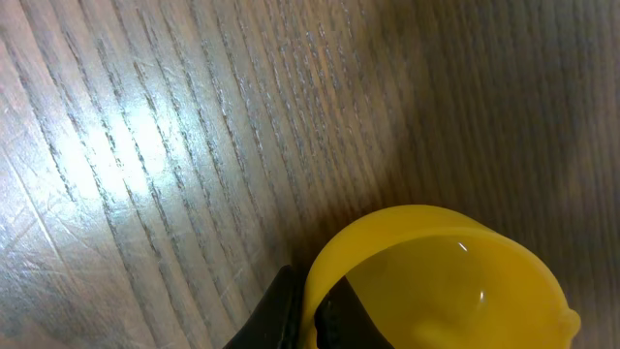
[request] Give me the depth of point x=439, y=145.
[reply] About 0.091 m
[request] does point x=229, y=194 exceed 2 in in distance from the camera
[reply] Yes
